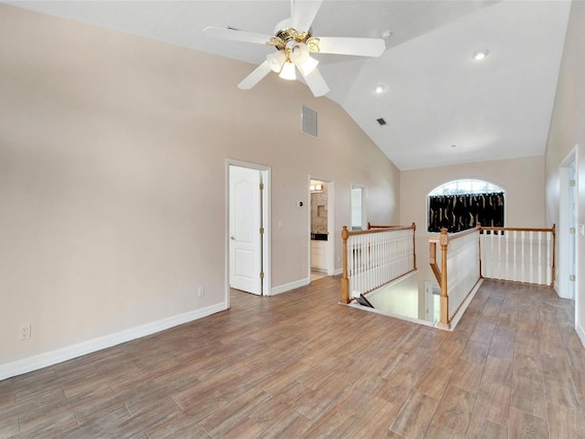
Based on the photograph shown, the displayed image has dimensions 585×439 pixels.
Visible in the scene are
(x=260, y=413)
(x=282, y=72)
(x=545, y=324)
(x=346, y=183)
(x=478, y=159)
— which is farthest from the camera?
(x=478, y=159)

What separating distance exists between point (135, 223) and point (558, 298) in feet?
19.4

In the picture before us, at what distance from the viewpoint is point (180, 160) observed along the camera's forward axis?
3.19 meters

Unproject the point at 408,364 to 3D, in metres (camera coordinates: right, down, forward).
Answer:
(0.98, 1.24, 2.41)

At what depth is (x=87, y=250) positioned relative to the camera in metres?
2.53

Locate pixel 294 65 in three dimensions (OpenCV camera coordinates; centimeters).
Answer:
(1, -124, 223)

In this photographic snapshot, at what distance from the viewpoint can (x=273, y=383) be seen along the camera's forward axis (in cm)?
212

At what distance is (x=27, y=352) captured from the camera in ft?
7.32

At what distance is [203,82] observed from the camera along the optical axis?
340 centimetres

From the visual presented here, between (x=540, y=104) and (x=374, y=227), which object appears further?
(x=374, y=227)

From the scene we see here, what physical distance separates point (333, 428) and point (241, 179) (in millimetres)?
3603

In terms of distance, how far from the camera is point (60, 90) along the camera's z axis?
2.36 m

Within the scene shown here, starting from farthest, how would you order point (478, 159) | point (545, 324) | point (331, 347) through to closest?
point (478, 159), point (545, 324), point (331, 347)

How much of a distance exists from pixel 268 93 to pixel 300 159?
1.21 meters

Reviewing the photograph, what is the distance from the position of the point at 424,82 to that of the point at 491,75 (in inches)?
38.1

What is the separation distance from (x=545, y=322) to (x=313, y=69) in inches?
153

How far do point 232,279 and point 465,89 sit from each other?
5.28 metres

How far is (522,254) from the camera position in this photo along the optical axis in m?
5.23

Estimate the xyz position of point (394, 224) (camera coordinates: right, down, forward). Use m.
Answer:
(3.10, 0.14, 8.61)

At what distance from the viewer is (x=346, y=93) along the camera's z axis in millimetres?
5491

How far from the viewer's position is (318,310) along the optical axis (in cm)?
372

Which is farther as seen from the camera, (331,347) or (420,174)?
(420,174)

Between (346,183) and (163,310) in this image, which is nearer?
(163,310)
